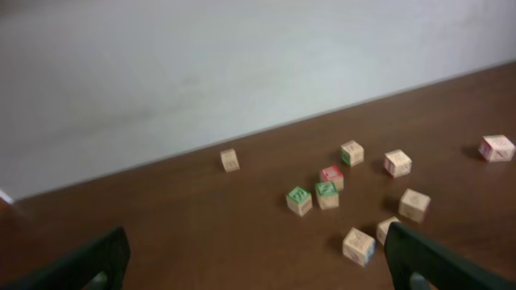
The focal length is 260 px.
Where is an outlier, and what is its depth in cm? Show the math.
Location: (497, 149)
Opposite edges: (496, 135), (497, 161)
Size in pixels = sqrt((497 - 496)^2 + (161 - 135)^2) = 26 px
Actual size: about 4.4 cm
Depth = focal length * actual size / size in pixels = 260 * 4.4 / 26 = 44.0 cm
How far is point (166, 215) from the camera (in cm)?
49.5
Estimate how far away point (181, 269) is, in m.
0.40
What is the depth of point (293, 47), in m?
0.56
